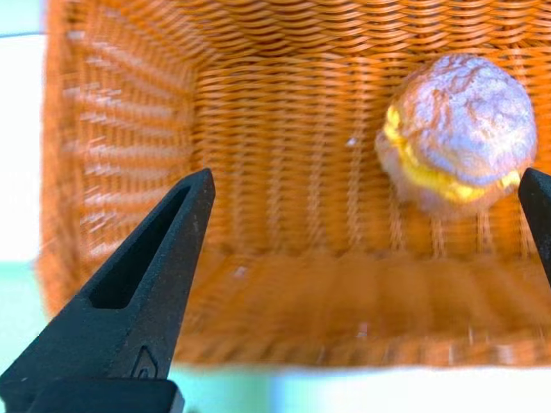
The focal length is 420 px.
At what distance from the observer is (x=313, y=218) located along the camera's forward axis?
0.833 feet

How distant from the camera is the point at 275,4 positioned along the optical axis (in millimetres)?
230

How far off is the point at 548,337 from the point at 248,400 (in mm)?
179

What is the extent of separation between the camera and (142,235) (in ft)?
0.32

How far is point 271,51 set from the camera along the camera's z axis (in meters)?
0.27

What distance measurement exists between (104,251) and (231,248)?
0.07m

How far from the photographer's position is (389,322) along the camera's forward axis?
0.580 ft

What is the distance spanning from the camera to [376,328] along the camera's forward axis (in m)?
0.17

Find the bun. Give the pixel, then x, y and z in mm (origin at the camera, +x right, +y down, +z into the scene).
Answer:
(457,130), at (82, -34, 177)

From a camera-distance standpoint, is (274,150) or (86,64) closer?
(86,64)

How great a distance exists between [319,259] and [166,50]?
0.16 metres

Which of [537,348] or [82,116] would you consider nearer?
[537,348]

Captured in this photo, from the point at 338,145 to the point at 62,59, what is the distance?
150mm

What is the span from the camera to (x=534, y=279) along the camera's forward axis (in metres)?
0.19

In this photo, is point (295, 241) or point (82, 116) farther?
point (295, 241)

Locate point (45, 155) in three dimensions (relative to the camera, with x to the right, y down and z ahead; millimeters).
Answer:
(-107, -24, 210)

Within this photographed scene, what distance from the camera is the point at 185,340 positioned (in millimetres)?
188

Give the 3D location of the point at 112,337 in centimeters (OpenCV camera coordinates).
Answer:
(-2.6, 2.1, 7.2)
